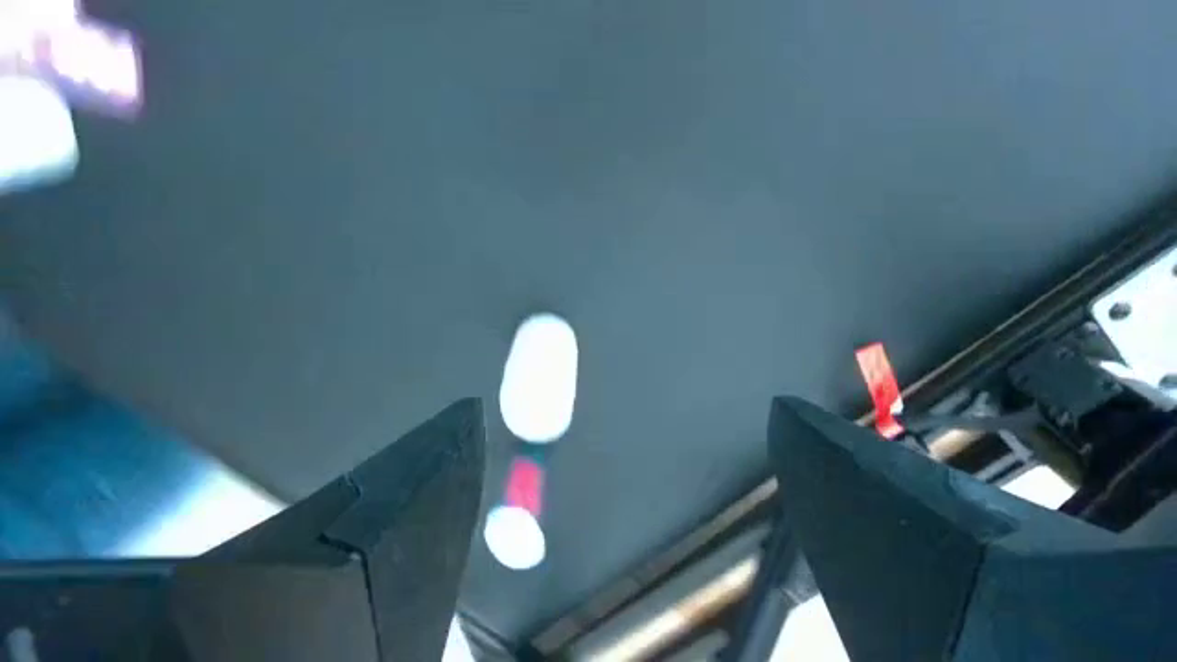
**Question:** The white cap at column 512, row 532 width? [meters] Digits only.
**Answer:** 0.032

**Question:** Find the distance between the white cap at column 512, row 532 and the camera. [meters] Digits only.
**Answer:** 0.317

